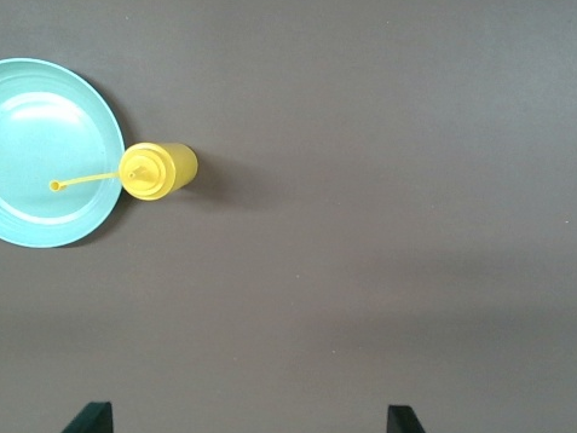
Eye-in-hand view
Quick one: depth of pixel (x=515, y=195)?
Pixel (x=515, y=195) sits about 21.4 inches away.
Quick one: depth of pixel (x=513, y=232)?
Pixel (x=513, y=232) sits about 21.6 inches away.
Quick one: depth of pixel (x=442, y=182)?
Pixel (x=442, y=182) sits about 21.2 inches away.
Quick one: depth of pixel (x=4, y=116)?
Pixel (x=4, y=116) sits about 20.0 inches away.
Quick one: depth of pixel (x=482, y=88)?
Pixel (x=482, y=88) sits about 20.6 inches away.
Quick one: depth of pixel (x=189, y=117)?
Pixel (x=189, y=117) sits about 20.5 inches away.
